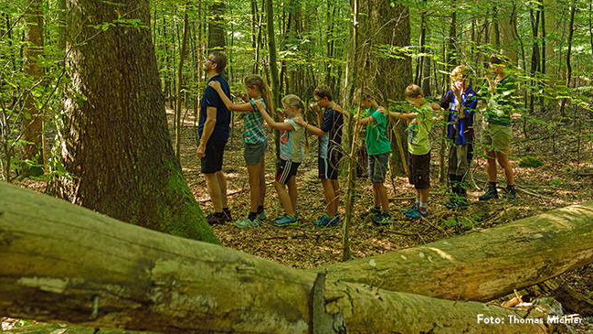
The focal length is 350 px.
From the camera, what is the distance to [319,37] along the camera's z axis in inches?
474

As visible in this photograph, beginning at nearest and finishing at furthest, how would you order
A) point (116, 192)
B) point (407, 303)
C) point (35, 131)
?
point (407, 303)
point (116, 192)
point (35, 131)

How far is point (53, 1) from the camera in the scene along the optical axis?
423 inches

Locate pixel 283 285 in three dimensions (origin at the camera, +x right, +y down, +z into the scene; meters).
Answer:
(-0.06, 0.57, 1.70)

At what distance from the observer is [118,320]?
1239 mm

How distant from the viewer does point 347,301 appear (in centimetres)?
198

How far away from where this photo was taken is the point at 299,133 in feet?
17.2

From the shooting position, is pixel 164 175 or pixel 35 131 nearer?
pixel 164 175

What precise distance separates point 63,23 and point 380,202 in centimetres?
585

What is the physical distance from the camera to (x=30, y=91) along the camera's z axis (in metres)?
3.07

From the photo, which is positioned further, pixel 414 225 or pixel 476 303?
pixel 414 225

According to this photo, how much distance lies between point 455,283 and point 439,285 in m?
0.16

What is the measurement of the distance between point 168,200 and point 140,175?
1.27 ft

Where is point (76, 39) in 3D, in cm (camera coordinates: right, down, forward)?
(-210, -121, 338)

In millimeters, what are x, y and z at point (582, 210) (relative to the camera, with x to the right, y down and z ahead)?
(3438, 527, 4271)

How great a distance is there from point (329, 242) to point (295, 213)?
0.94 meters

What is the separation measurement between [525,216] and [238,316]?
16.6 feet

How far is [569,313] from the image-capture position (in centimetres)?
368

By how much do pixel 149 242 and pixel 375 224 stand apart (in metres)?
4.41

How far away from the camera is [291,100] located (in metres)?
5.14

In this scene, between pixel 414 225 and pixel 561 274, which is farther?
pixel 414 225

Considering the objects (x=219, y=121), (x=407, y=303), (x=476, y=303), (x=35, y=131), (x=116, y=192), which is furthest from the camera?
(x=35, y=131)

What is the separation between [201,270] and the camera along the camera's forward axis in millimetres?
1430
